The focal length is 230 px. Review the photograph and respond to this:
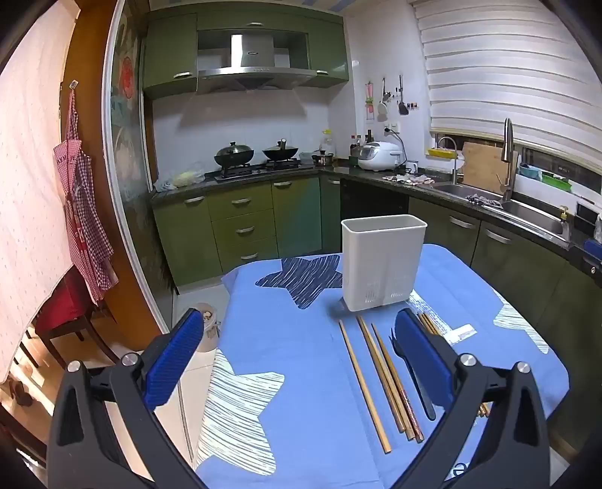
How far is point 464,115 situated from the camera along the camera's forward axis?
1.043 meters

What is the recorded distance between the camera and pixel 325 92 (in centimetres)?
203.8

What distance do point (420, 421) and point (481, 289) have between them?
359mm

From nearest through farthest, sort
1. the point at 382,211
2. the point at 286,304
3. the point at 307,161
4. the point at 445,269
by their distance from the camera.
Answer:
the point at 286,304, the point at 445,269, the point at 382,211, the point at 307,161

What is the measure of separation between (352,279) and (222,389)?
10.49 inches

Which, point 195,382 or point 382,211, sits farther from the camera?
point 382,211

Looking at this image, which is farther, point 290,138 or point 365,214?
point 290,138

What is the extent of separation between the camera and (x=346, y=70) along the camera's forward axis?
163.7cm

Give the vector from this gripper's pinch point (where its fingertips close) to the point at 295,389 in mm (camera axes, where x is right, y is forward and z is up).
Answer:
(-4, 139, -156)

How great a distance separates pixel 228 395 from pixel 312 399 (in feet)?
0.374

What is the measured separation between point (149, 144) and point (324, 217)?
1567 mm

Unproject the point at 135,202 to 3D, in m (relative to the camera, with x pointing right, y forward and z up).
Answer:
(-0.926, 1.064, 0.253)

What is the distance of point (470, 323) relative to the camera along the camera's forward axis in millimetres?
324

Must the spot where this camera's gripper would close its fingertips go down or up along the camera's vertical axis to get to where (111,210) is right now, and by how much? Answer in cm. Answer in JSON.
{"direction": "up", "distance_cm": 19.8}

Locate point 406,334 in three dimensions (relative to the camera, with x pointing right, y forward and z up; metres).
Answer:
(0.048, 0.089, -0.039)

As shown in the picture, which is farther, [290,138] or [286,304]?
[290,138]

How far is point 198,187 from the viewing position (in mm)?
1439

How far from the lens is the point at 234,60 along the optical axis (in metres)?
1.346

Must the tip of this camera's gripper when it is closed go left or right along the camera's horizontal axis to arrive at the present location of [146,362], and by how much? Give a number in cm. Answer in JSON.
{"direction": "left", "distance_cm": 5.6}

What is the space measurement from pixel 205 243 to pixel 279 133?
4.108 feet

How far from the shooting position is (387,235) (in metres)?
0.339

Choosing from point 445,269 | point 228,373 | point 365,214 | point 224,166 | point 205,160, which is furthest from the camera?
point 205,160

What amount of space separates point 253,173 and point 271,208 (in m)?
0.298

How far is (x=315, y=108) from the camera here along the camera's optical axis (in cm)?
207.0

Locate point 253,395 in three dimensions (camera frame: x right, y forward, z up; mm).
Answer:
(-60, 260, -199)

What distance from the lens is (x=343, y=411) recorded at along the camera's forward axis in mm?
231

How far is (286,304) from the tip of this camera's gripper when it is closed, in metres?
0.319
